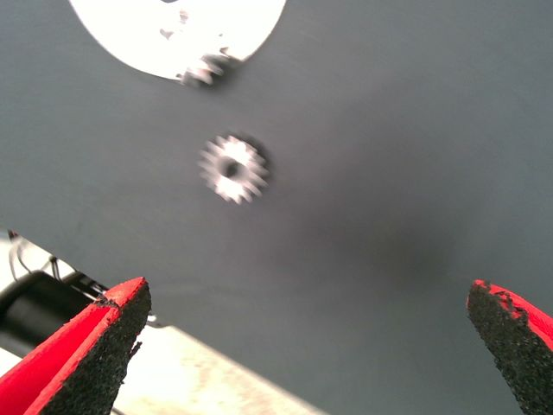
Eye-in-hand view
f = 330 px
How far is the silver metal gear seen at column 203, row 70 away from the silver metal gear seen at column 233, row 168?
2.5 in
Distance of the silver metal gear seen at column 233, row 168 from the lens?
8.7 in
